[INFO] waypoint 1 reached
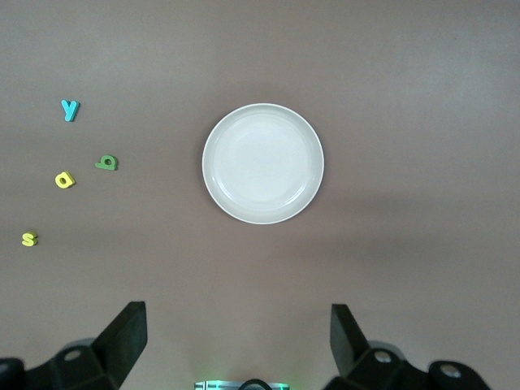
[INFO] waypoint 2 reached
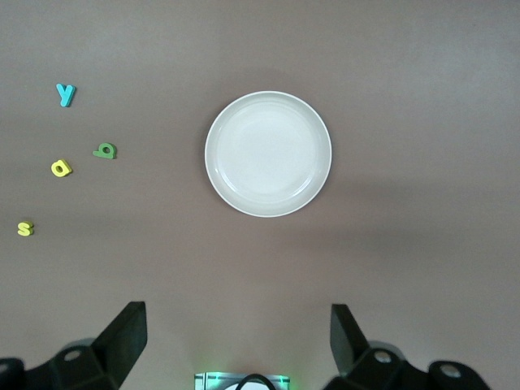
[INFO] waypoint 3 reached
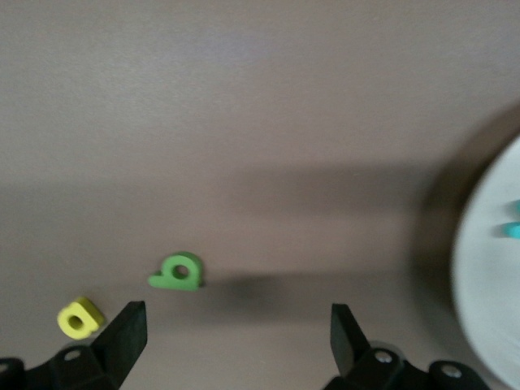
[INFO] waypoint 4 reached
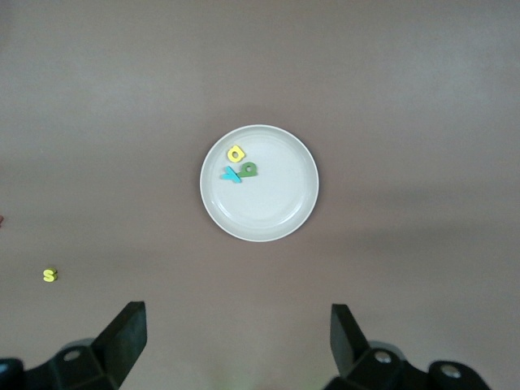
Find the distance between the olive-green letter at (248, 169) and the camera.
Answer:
approximately 53.9 cm
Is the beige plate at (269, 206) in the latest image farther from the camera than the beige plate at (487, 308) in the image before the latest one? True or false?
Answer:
true
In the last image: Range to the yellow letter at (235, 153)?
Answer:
approximately 53.2 cm
